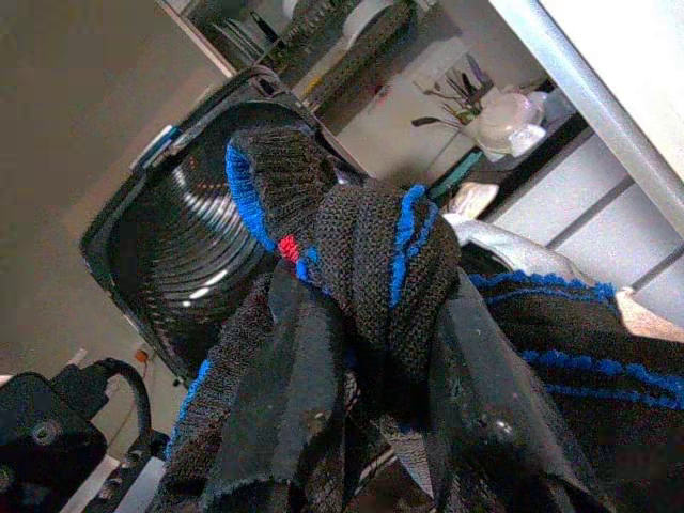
**Between the spot at 531,167 and the spot at 367,436, how far is it? Give it in cm. Use a full sentence.**
Taking depth into account, the spot at 367,436 and the spot at 531,167 are 96.6 cm apart.

**Between the spot at 326,382 and the spot at 371,329, how far is it? Give it in cm. Use a full sentence.**
Taking depth into account, the spot at 371,329 and the spot at 326,382 are 1.4 cm apart.

**Between the spot at 312,224 and the spot at 652,40, how far is it? Give it in cm. Use a full sentence.**
Taking depth into account, the spot at 652,40 and the spot at 312,224 are 21.0 cm apart.

**From this vantage point, how far off is the spot at 531,167? Give it in cm. Use a full sentence.**
The spot at 531,167 sits 92.1 cm from the camera.

**What's the depth to the spot at 367,436? Give it in cm. Use a full sentence.**
The spot at 367,436 lies at roughly 8.0 cm from the camera.

**Estimate the distance between the camera and the spot at 371,329. Give it in cm. Use a full sentence.**
From the lens, the spot at 371,329 is about 7.2 cm away.

**How far away from the viewer does the spot at 181,421 sit? Give it in cm. Use a full sentence.**
From the lens, the spot at 181,421 is about 9.4 cm away.

